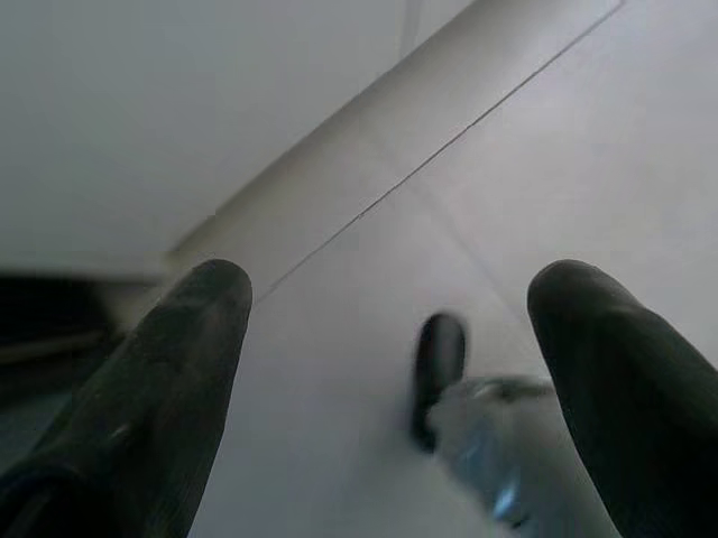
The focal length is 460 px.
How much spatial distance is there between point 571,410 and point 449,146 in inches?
23.80

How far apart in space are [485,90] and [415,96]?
0.098m

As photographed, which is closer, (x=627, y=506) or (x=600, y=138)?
(x=627, y=506)

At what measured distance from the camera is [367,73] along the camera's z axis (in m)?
0.540

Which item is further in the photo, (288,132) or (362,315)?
(362,315)

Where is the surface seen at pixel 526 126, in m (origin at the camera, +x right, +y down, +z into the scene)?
(0.232, -0.202, 0.643)

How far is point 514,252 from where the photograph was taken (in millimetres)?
634

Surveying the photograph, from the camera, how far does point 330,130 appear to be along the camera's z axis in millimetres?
660

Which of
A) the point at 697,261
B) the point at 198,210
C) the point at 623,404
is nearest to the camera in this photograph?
the point at 623,404

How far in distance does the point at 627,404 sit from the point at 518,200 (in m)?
0.607

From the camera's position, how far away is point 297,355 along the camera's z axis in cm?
64.8

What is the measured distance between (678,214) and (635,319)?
678mm

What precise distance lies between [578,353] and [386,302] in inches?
22.09

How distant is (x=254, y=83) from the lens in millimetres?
392

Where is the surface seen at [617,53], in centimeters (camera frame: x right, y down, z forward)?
(36.1, -30.6, 64.4)

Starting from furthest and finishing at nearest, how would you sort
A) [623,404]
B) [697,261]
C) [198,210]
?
1. [697,261]
2. [198,210]
3. [623,404]

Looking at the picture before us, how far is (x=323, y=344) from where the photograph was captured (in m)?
0.646

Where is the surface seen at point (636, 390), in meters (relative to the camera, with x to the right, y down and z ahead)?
(0.041, 0.018, 0.068)

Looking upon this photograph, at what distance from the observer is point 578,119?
64.0 centimetres

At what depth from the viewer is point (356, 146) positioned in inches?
25.88

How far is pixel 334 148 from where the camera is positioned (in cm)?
65.9

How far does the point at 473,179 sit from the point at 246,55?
0.382 m
